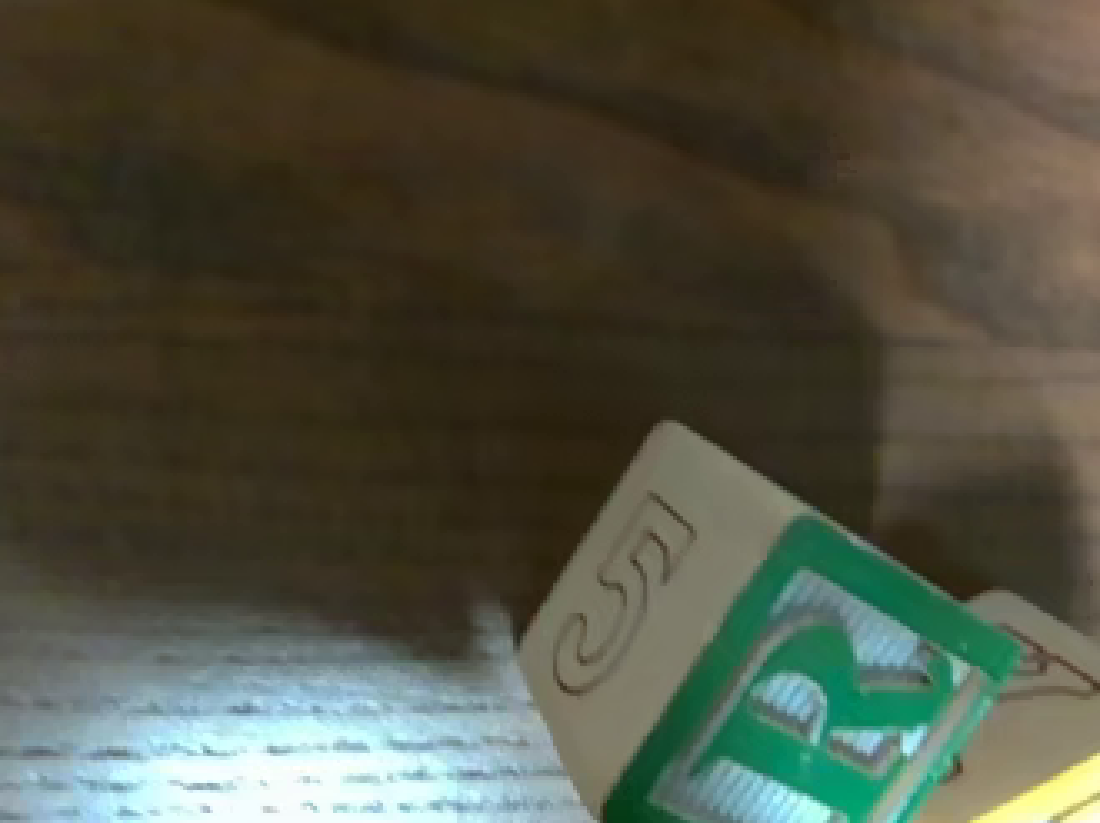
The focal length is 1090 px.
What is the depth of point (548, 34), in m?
0.095
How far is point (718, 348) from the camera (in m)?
0.108
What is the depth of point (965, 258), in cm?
11.2
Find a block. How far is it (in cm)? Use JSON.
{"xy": [765, 681], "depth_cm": 8.8}
